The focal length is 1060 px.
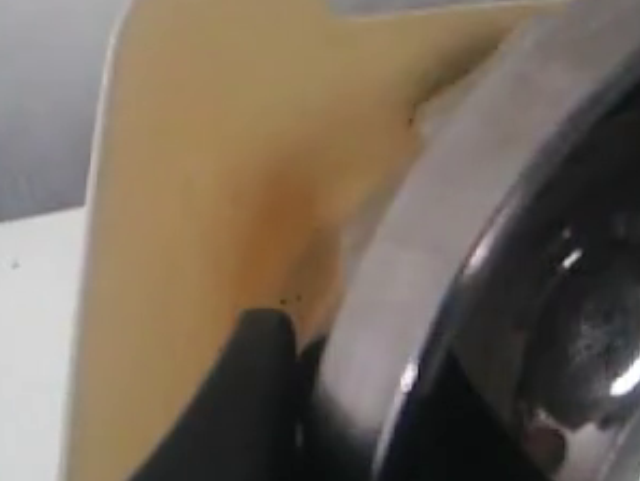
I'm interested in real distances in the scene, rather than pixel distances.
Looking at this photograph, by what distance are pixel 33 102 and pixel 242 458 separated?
0.384m

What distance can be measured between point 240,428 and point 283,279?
276 millimetres

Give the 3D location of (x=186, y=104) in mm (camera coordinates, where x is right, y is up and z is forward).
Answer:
(-36, 37, 285)

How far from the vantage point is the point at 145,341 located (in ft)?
0.819

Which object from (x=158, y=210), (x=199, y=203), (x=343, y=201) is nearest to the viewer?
(x=158, y=210)

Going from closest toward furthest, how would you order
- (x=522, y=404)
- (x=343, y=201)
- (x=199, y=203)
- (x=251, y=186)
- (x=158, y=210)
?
1. (x=522, y=404)
2. (x=158, y=210)
3. (x=199, y=203)
4. (x=251, y=186)
5. (x=343, y=201)

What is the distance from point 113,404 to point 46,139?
26.9 centimetres

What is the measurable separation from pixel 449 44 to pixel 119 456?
6.50 inches

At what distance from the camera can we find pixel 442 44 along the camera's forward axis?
323mm

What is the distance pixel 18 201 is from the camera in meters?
0.509

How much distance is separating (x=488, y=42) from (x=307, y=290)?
0.107 meters

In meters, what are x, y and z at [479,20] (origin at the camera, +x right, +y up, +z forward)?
(0.048, 0.066, 0.314)

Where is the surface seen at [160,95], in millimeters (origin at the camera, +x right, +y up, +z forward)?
(-41, 37, 269)

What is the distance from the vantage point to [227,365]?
4.05 inches

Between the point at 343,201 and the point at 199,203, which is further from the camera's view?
the point at 343,201

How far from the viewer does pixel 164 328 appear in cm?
26.6

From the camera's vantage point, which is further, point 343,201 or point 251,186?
point 343,201

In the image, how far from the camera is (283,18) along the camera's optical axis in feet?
0.972

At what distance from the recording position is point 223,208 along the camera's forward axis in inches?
12.80

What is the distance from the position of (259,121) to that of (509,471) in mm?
245

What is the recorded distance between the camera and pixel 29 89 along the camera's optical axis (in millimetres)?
439

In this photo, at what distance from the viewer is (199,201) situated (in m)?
0.306
